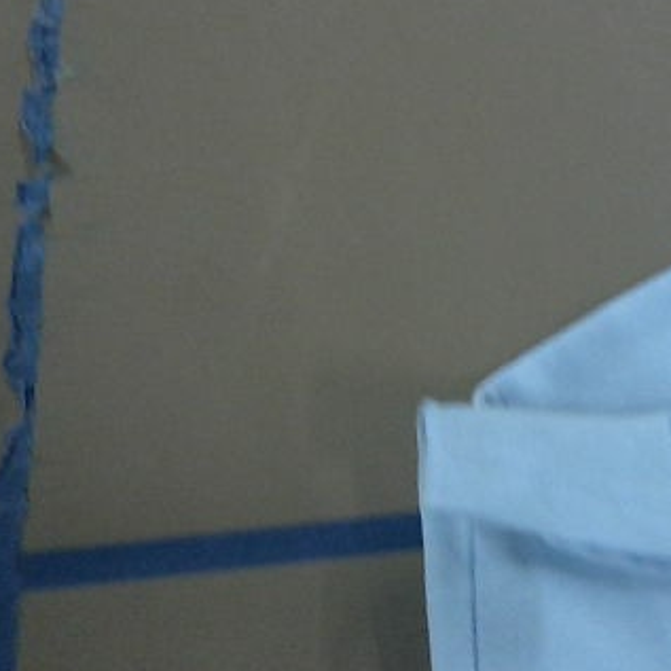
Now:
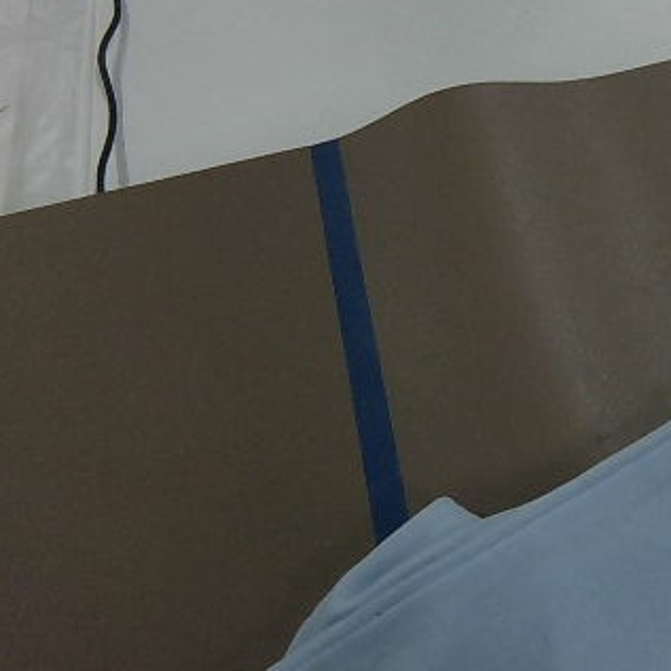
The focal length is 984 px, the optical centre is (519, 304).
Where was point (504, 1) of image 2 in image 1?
out of view
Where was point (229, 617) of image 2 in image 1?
out of view
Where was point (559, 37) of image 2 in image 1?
out of view
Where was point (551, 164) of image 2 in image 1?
out of view
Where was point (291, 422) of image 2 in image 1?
out of view
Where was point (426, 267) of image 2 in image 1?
out of view
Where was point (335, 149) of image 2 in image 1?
out of view
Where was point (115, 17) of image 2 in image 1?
out of view
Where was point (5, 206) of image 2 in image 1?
out of view
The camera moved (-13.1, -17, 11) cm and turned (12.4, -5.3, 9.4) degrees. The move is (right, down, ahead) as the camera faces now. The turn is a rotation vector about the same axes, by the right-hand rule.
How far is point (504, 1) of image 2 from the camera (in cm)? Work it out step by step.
In image 1: out of view, so can't triangulate
Estimated depth ≈ 52.9 cm
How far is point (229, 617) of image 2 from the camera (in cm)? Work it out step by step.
In image 1: out of view, so can't triangulate
Estimated depth ≈ 26.3 cm
